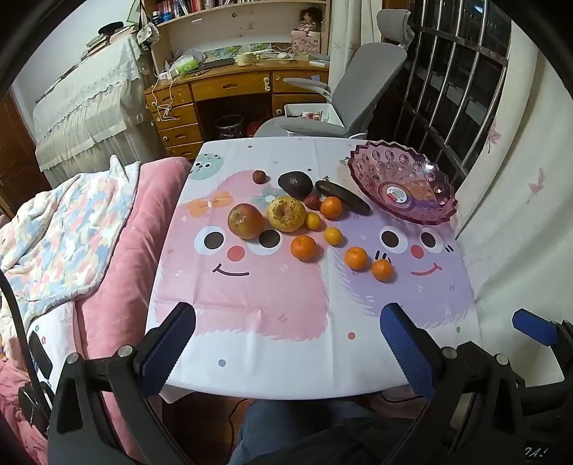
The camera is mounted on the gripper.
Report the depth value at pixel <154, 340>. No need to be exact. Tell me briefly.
Around 7 cm.
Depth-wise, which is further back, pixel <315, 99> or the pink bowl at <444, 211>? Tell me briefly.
Pixel <315, 99> is the farther one.
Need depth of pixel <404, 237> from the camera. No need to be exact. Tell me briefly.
About 42 cm.
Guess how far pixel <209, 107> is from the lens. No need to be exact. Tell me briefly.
That's 133 cm.
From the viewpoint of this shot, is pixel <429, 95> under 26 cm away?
no
